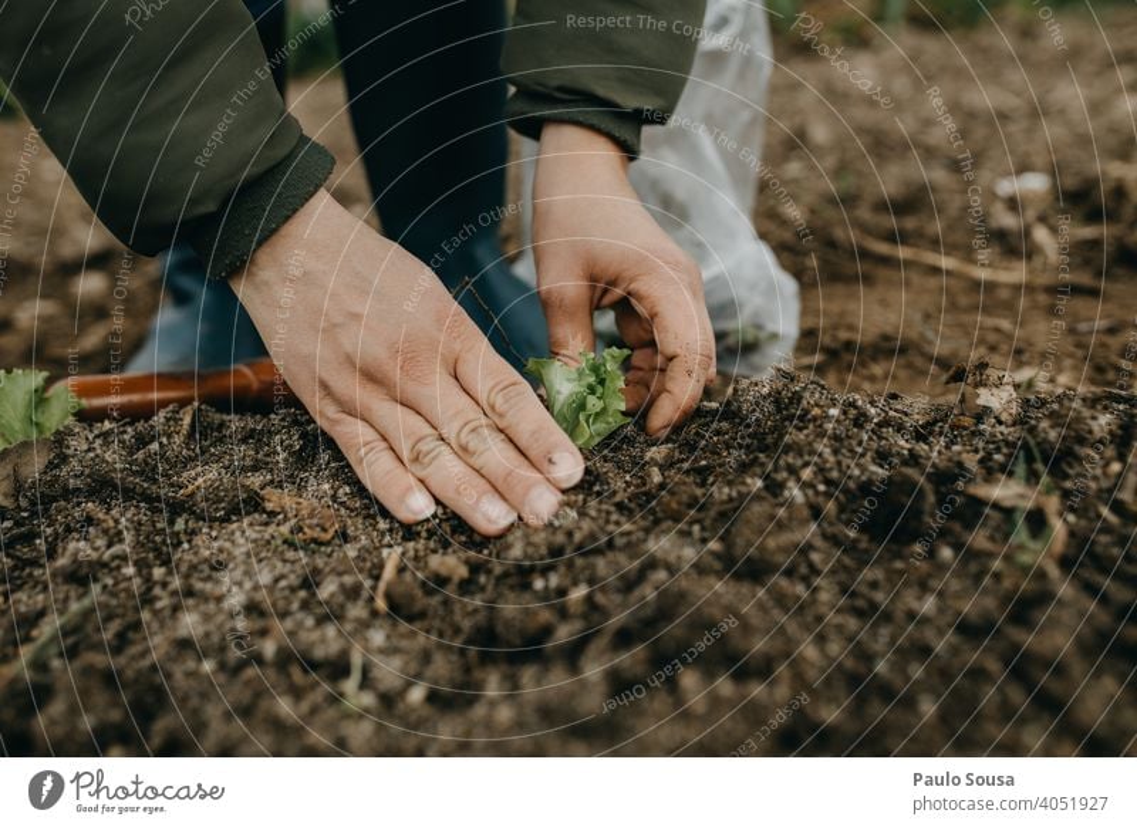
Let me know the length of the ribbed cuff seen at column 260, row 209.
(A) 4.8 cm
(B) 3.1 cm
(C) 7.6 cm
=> (C)
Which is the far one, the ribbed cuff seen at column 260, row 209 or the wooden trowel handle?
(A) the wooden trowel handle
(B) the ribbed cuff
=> (A)
